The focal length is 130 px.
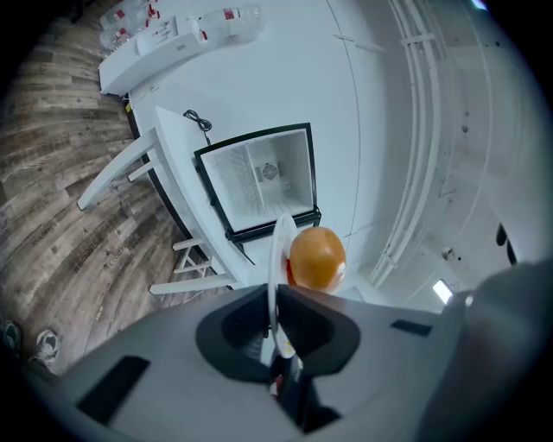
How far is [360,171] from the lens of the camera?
51.74 inches

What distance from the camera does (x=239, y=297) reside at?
79 millimetres

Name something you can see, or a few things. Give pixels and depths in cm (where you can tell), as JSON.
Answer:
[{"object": "bun", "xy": [317, 256], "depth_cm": 13.7}, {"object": "plate", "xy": [280, 250]}]

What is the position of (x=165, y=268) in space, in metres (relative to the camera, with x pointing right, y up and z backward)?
(-0.911, -0.395, -0.847)

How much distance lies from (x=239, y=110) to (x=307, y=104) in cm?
56.2

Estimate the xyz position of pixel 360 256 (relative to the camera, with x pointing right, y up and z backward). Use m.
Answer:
(1.724, -0.730, -2.334)

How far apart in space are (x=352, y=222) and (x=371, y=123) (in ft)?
4.265

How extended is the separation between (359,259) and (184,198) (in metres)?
2.965

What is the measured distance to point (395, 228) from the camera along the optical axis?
61.03 inches

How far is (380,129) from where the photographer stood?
107.6 centimetres

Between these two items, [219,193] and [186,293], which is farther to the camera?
[186,293]

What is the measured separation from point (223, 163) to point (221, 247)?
431mm

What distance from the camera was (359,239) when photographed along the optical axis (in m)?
2.007

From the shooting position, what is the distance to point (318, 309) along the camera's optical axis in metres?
0.065

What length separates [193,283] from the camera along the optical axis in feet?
2.132

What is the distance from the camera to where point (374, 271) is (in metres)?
2.200

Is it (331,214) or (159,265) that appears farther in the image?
(331,214)

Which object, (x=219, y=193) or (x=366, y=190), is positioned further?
(x=366, y=190)
